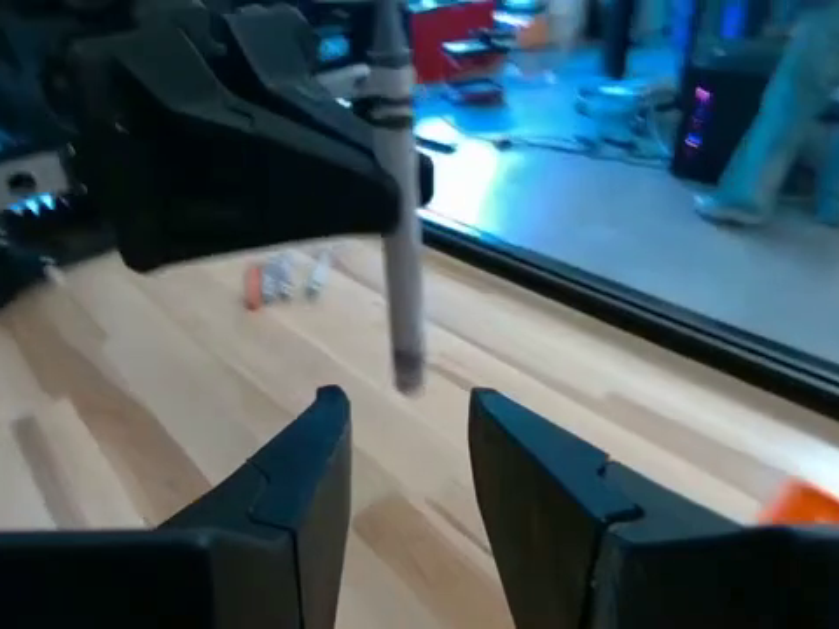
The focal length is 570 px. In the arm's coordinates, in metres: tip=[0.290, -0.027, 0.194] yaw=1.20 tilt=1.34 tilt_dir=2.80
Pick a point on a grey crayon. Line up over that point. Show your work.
Grey crayon: at (390, 55)
Where the gripper would land: below the picture
Offset right in the picture ≈ 0.001 m
Offset up in the picture ≈ 0.037 m
Picture right, in the arm's axes = (cos(yaw), sin(yaw)) = (cos(1.20), sin(1.20)) = (0.362, 0.932)
Picture up, in the arm's axes = (-sin(yaw), cos(yaw)) = (-0.932, 0.362)
Move = offset right × picture right + offset up × picture up = 0.001 × (0.362, 0.932) + 0.037 × (-0.932, 0.362) = (-0.034, 0.014) m
New position = tip + move = (0.290, -0.027) + (-0.034, 0.014) = (0.256, -0.013) m
Distance to move = √((-0.034)² + 0.014²) = 0.037 m
Lined up before the move (within 0.02 m)? 0.037 ≥ 0.02, so no
